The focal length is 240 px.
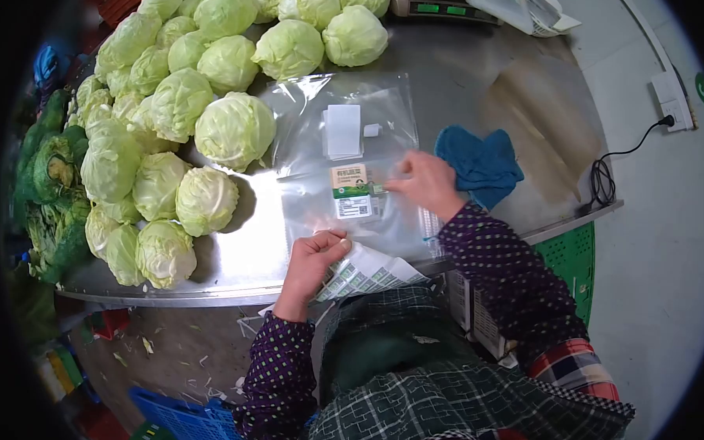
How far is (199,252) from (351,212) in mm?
321

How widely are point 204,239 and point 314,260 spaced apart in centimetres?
26.3

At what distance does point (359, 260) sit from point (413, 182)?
0.478ft

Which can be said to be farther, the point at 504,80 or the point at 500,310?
the point at 504,80

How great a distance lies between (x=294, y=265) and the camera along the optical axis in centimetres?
33.1

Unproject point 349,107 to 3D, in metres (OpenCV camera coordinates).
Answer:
(-0.006, -0.188, 0.375)

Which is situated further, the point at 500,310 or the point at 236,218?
the point at 236,218

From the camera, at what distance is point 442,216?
333 millimetres

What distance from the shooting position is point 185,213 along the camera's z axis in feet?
1.05

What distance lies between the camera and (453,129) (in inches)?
17.14

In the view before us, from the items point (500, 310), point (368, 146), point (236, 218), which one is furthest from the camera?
point (368, 146)

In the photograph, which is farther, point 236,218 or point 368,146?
point 368,146

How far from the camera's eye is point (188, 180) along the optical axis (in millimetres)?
320

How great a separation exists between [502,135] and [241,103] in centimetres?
51.2

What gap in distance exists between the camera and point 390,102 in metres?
0.43

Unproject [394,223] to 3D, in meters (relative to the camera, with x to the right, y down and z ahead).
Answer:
(0.073, 0.006, 0.412)

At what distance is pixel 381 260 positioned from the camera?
0.36 metres

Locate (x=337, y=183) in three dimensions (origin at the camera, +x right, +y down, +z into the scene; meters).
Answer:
(-0.025, -0.061, 0.402)

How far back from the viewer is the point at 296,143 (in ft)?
1.36

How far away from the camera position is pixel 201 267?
41.9cm

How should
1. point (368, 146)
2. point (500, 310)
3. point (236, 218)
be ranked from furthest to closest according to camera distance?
point (368, 146) > point (236, 218) > point (500, 310)

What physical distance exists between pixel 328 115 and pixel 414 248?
27.4cm

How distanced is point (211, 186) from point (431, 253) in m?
0.40
